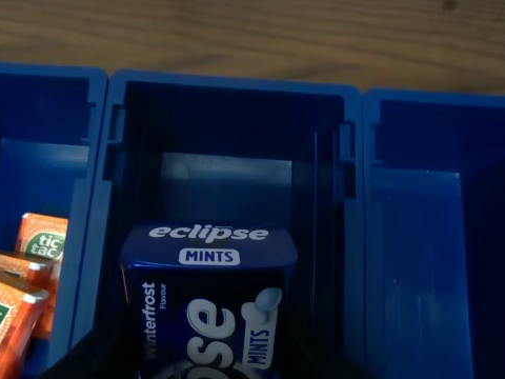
- I'd like to know the vertical offset, gripper frame, from my fingers' line to the blue pack seen at x=208, y=270. Give it in inches.
- up by 1.0 in
- Could you estimate how far the blue pack seen at x=208, y=270 is from the camera? Give it in inches.
- 2.9 in
